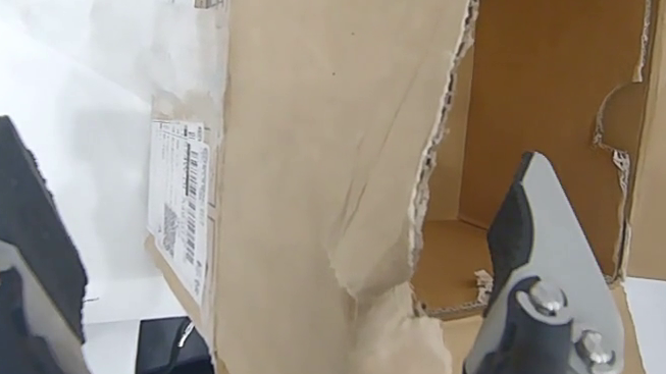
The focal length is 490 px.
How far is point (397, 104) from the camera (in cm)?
10.4
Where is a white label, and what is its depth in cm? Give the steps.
Pixel: (182, 160)
Edge pixels: (176, 274), (181, 123)
Apparent size = sqrt((181 - 176)^2 + (274 - 123)^2) = 151 px
Actual size: about 8.1 cm
Depth = focal length * actual size / apparent size = 490 * 8.1 / 151 = 26.3 cm
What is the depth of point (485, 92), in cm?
45.5
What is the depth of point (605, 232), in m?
0.35
